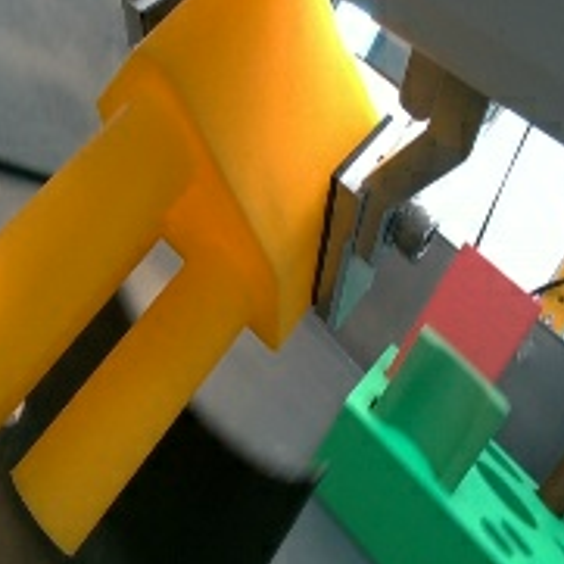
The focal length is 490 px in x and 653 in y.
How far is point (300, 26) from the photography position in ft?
0.392

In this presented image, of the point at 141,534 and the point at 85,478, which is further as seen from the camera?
the point at 141,534

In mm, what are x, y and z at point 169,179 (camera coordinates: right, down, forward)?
(-25, -17, 108)

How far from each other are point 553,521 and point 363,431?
0.225 metres

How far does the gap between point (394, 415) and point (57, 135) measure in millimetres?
304

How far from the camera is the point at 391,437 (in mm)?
306

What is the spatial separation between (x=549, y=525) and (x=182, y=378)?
393 mm

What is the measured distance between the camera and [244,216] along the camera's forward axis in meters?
0.112

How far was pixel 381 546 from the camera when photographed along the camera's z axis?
29.6 cm

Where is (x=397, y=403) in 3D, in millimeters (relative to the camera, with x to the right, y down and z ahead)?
(72, 58, 315)

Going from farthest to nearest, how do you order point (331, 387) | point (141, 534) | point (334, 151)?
point (331, 387) > point (141, 534) > point (334, 151)

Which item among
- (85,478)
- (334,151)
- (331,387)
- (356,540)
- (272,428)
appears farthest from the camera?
(331,387)

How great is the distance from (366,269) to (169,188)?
0.054 m

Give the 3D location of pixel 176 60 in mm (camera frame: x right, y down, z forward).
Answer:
(-23, -36, 104)

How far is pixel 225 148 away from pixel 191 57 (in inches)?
0.64

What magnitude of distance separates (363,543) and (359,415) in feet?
0.193

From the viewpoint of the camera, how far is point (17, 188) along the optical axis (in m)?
0.334

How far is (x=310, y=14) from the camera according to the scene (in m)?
0.121

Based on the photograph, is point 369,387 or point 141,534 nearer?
point 141,534

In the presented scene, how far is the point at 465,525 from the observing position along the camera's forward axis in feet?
0.927

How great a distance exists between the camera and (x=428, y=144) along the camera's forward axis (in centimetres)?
10.5

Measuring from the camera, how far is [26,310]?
91mm
